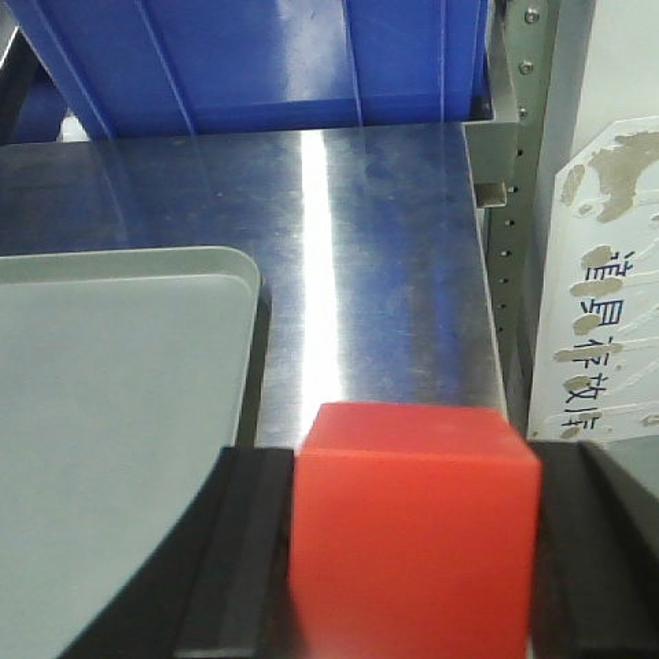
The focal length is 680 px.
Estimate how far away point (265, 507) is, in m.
0.090
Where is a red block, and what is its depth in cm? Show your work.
Pixel: (416, 494)
Opposite edges: (293, 528), (534, 540)
Size in pixels = √((534 - 293)² + (540 - 528)²) = 241 px
Actual size ≈ 3.1 cm
Distance from the camera = focal length × actual size / size in pixels = 680 × 3.1 / 241 = 8.7 cm
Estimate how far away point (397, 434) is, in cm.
9.5
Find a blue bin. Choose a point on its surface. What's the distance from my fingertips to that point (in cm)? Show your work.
Where the fingertips would meet: pixel (407, 476), depth ≈ 12.0 cm
Blue bin: pixel (139, 67), depth ≈ 49.6 cm
Forward = object depth - fingertip depth = 49.6 - 12.0 = 37.6 cm
Right of the fingertips ≈ -19.4 cm
Down from the fingertips ≈ -20.3 cm
Distance = √(forward² + right² + down²) = √(37.6² + (-19.4)² + (-20.3)²) = 46.9 cm
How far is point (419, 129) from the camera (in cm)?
52.4
